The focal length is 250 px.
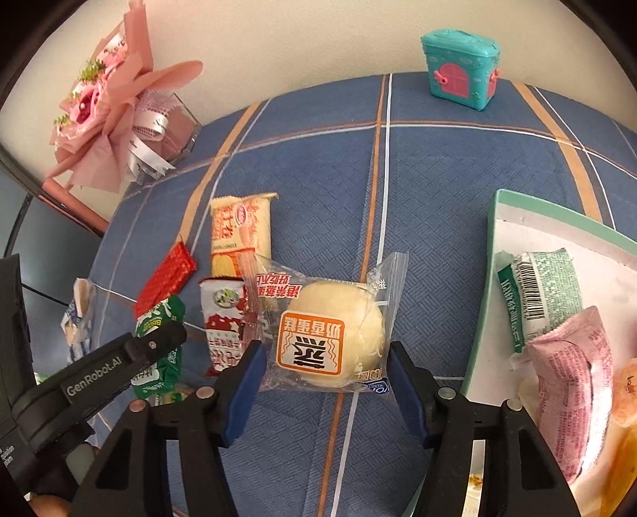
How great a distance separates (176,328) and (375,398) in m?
0.14

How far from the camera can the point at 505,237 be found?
0.440 feet

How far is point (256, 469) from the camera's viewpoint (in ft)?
0.45

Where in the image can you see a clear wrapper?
(331, 338)

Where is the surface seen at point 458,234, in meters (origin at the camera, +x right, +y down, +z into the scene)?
(0.094, -0.031, 0.149)

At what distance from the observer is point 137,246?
303 mm

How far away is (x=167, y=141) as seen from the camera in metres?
0.31

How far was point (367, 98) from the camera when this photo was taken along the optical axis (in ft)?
0.77

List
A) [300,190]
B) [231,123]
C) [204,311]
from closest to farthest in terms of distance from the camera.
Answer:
[204,311]
[300,190]
[231,123]

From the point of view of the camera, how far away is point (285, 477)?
0.13 meters

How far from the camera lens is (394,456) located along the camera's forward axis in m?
0.12

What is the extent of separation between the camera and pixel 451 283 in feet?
0.46

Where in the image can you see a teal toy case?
(462,72)

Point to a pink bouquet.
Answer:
(112,115)

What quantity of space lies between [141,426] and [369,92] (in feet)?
1.19

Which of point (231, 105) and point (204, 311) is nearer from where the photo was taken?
point (204, 311)

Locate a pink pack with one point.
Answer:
(573, 378)

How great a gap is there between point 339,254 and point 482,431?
0.14 m

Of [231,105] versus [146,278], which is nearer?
[146,278]

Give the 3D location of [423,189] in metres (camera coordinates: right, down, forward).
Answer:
(0.078, -0.070, 0.169)

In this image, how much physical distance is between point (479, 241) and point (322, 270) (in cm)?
11.5

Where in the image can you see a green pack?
(546, 294)
